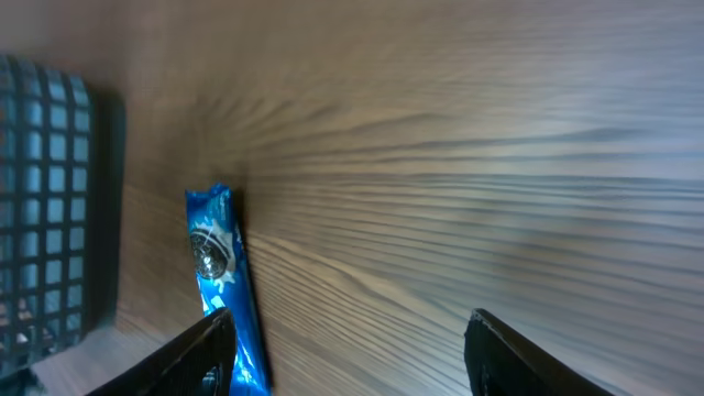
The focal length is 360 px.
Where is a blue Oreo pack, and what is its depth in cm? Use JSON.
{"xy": [213, 230], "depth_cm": 30.0}
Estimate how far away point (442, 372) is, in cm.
23.2
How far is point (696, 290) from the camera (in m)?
0.164
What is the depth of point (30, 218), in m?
0.384
